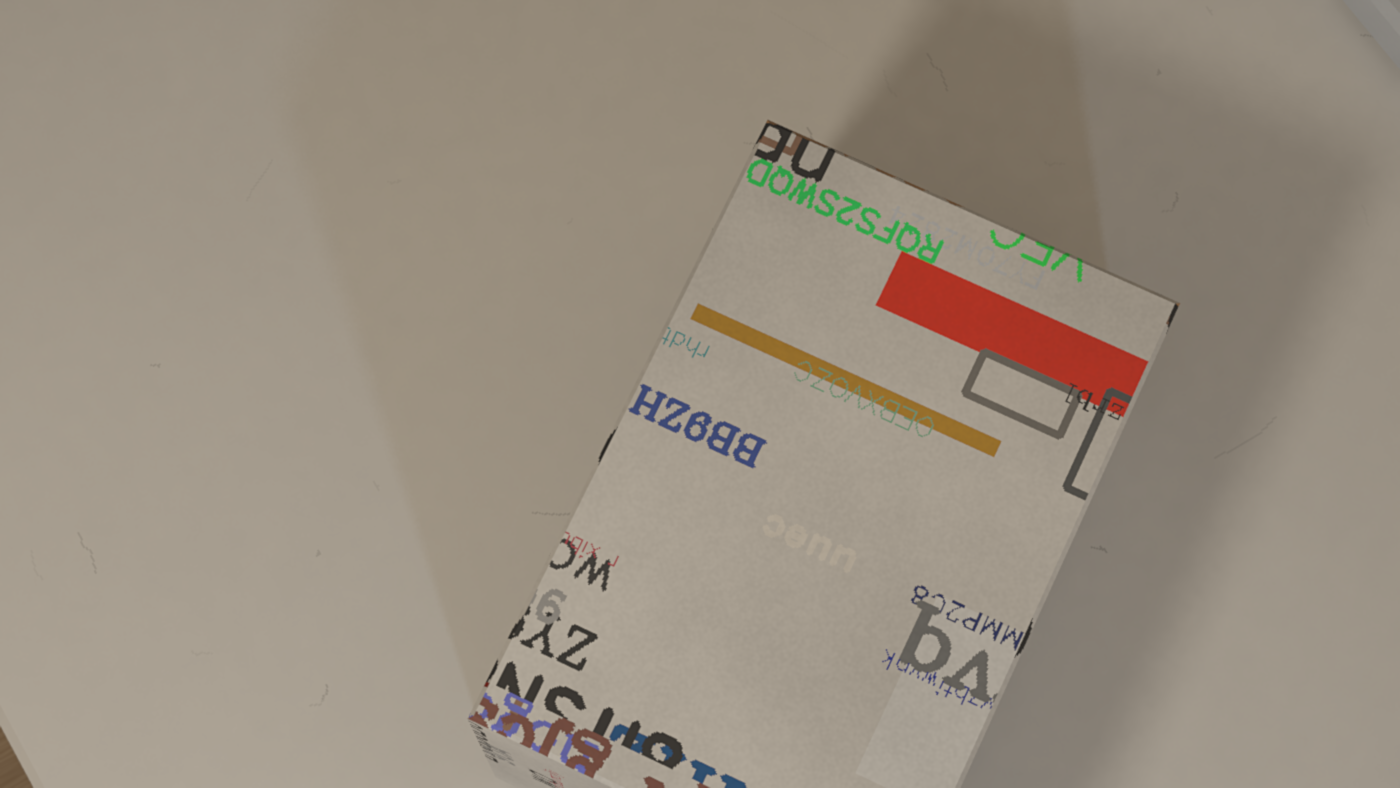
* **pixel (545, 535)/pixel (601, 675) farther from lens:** pixel (545, 535)
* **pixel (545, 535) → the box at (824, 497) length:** 3 inches
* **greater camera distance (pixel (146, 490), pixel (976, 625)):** pixel (146, 490)
